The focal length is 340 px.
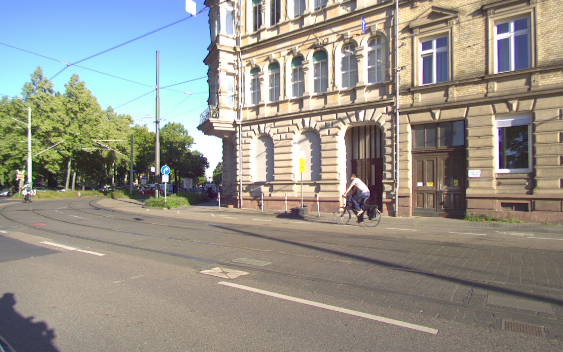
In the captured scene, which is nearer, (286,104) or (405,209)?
(405,209)

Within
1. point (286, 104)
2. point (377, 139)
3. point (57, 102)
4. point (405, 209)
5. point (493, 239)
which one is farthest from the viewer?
point (57, 102)

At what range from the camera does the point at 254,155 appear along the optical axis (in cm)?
1938

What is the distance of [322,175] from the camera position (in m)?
16.8

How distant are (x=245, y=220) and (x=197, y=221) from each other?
1.79 meters

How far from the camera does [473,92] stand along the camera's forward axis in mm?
13361

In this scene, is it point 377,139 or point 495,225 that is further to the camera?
point 377,139

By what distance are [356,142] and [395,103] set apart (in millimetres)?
3218

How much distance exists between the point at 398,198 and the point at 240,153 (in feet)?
30.0

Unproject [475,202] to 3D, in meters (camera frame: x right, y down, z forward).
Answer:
(7.42, 0.99, 13.22)

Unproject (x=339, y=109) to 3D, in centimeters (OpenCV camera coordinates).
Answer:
(275, -309, 1627)

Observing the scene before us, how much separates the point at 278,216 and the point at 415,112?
7.21m

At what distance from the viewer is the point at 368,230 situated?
9729 millimetres

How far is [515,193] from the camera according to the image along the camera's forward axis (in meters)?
12.6

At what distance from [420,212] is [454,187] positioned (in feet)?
5.30

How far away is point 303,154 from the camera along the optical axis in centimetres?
1775

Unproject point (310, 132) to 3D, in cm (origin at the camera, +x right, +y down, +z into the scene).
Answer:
(150, -216, 1745)

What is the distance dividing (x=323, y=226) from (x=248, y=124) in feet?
34.0

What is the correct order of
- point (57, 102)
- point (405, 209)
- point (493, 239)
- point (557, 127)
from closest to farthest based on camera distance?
point (493, 239), point (557, 127), point (405, 209), point (57, 102)

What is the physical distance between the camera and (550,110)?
12.1m

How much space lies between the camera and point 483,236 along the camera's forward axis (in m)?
8.70

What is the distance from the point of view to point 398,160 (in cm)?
1470
